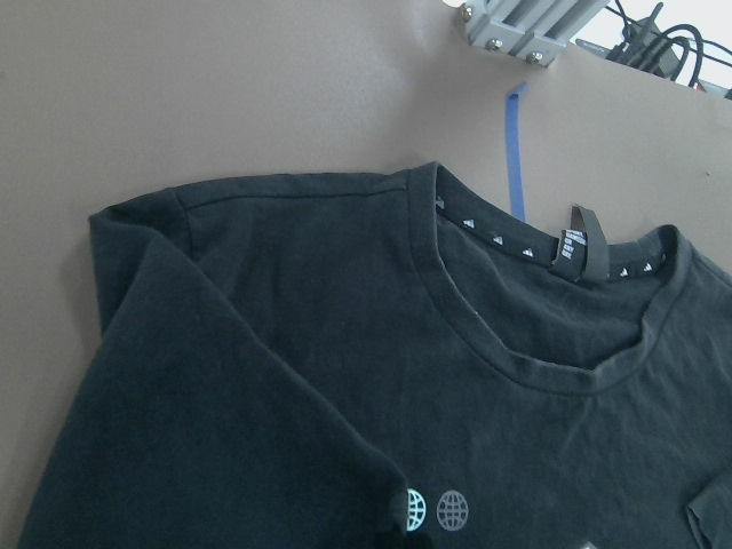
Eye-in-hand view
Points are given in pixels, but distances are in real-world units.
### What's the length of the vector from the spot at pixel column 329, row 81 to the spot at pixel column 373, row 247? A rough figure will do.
around 4 in

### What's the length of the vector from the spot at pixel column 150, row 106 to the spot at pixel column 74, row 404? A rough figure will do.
around 6 in

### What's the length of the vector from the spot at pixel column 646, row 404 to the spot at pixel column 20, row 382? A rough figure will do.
around 13 in

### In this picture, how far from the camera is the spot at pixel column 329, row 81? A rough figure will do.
around 12 in

